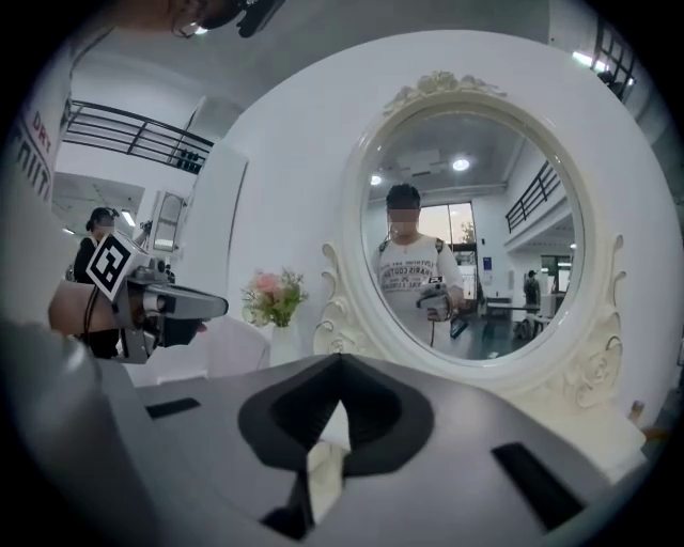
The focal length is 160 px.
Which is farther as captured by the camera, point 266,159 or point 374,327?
point 266,159

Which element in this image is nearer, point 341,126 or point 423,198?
point 423,198

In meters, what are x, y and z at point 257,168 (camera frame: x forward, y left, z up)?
(0.737, 0.487, 0.596)

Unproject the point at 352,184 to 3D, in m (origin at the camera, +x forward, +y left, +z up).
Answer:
(0.328, -0.017, 0.201)

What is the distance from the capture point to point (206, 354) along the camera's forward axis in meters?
0.660

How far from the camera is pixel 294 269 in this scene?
1.558 feet

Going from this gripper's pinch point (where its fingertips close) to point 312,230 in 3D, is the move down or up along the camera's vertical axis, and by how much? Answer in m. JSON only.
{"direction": "up", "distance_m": 0.181}

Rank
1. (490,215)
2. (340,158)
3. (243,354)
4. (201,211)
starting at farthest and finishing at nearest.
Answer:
(201,211) > (243,354) > (340,158) > (490,215)

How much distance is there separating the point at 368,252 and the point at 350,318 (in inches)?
5.45

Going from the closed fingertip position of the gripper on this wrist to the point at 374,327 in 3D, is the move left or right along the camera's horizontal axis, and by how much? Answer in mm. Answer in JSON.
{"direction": "right", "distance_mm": 61}

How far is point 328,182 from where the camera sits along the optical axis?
430 mm

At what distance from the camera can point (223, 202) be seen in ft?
2.512

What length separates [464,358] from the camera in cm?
22.9

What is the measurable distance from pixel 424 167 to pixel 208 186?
3.445 feet

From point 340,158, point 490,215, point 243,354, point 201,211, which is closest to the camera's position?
point 490,215

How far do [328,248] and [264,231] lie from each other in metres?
0.400

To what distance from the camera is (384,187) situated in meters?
0.331

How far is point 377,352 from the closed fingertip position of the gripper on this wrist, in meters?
0.210

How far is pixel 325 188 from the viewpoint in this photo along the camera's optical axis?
1.423ft

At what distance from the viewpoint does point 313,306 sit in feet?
1.397

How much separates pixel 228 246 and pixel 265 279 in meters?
0.750

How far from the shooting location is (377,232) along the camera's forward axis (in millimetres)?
326

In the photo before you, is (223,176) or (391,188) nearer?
(391,188)

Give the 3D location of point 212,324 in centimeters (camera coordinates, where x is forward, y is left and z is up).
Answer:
(70.5, 71.3, -26.7)

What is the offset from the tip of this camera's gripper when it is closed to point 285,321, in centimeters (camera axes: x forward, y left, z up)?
(27.3, 13.9, -6.2)

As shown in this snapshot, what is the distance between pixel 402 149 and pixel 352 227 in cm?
23.8

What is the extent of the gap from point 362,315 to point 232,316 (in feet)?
2.511
